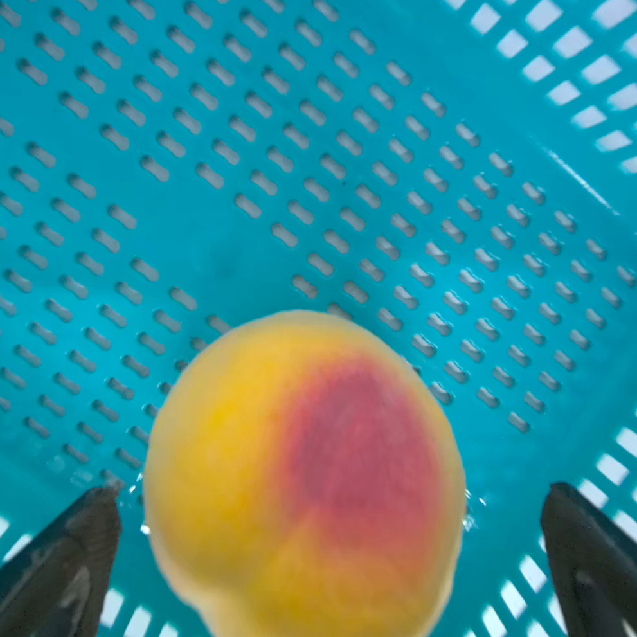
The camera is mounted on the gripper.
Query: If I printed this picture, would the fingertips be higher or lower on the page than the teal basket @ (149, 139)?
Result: In the picture, the fingertips appear lower than the teal basket @ (149, 139).
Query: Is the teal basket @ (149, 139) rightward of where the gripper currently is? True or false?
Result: false
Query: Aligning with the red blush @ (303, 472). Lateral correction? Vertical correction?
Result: 0.3 cm left and 1.7 cm up should do it.
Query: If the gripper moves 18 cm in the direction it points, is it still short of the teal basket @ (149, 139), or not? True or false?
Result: false
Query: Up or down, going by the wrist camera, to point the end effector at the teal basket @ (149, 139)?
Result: The answer is up.
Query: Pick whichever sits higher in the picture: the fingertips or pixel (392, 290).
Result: In the picture, pixel (392, 290) appears higher than the fingertips.
